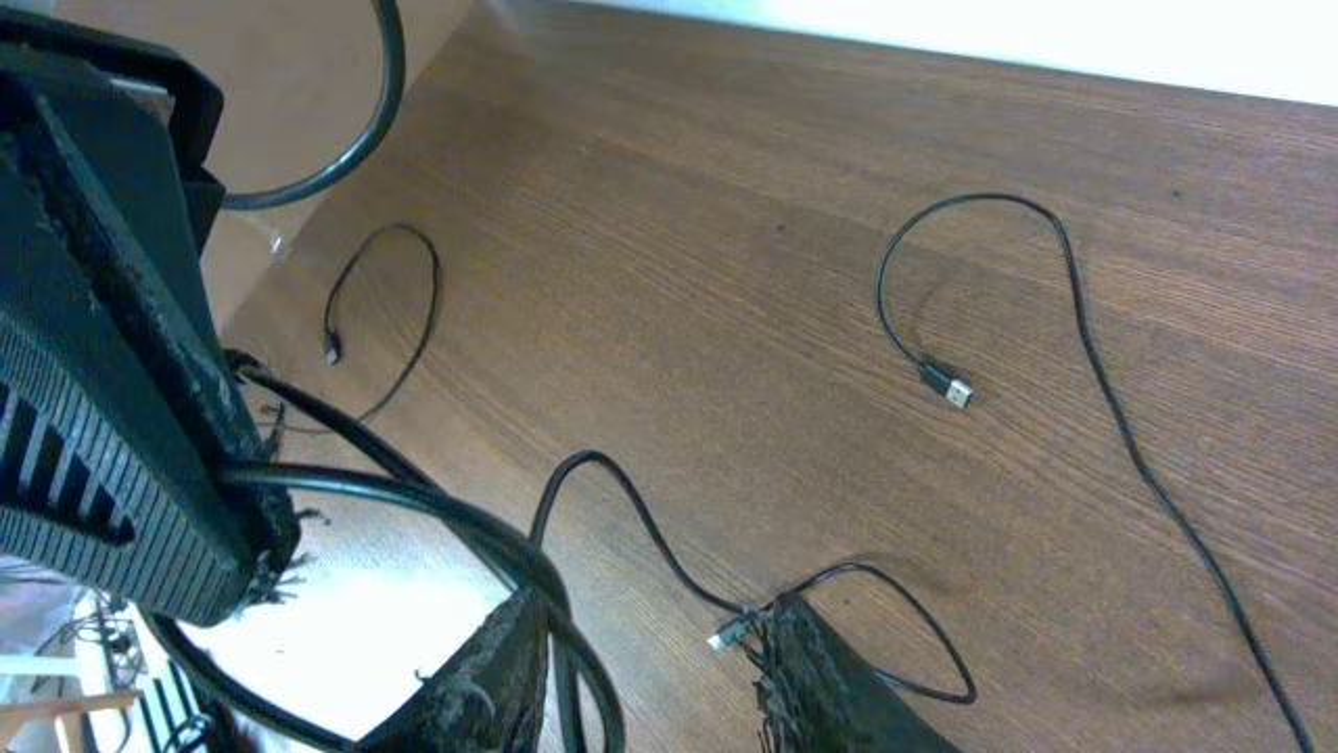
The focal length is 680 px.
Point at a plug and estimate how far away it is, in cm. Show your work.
Position in the image: (935, 375)
Edges: (923, 365), (969, 400)
Size in pixels = sqrt((969 - 923)**2 + (400 - 365)**2) = 58 px
Physical size ~ 3.3 cm
Depth = focal length * physical size / size in pixels = 680 * 3.3 / 58 = 38.7 cm
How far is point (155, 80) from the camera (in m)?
0.135
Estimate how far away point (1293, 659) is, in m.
0.276
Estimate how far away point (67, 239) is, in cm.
9.4
